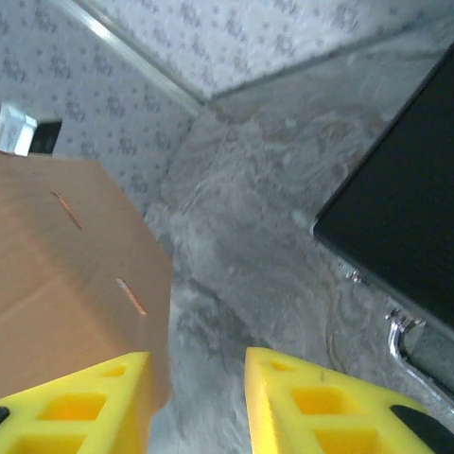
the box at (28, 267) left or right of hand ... left
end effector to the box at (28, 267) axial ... 23 millimeters
